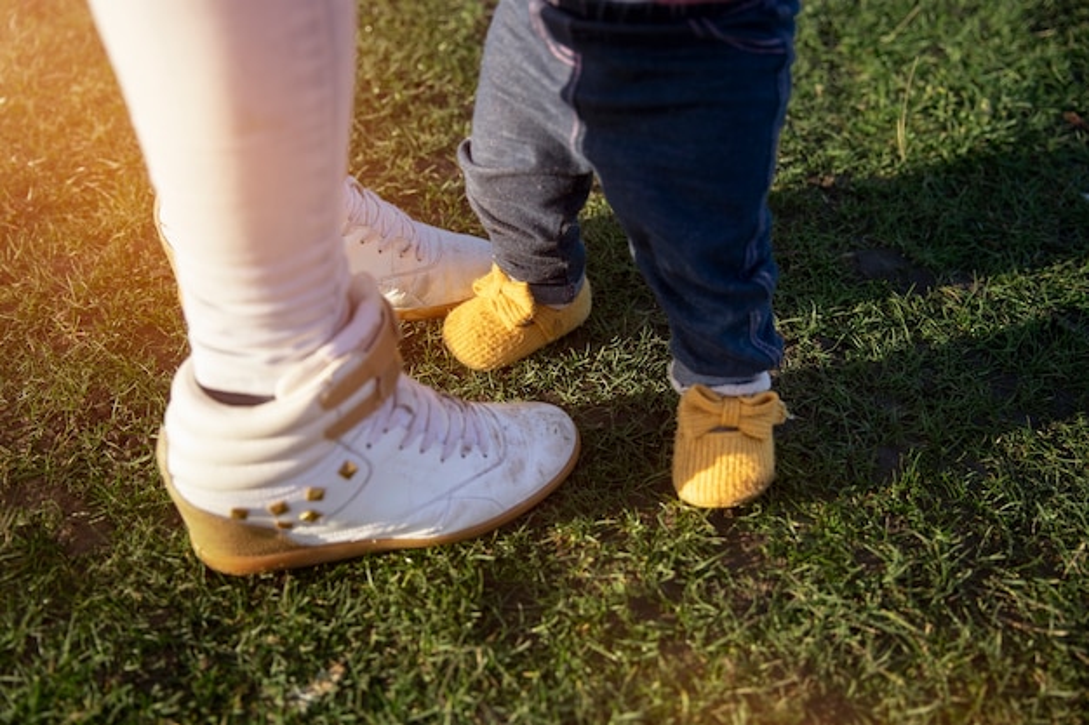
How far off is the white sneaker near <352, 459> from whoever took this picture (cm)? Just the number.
98.5

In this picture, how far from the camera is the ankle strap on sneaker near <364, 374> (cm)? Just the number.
95.3

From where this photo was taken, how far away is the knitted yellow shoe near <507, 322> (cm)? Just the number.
117.9

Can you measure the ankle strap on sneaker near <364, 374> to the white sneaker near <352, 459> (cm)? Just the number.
6.1

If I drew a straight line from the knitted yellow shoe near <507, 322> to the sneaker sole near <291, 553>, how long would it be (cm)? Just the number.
24.7

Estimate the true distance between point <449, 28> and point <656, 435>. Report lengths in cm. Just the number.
58.5

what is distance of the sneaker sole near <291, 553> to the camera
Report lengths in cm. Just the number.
102.7

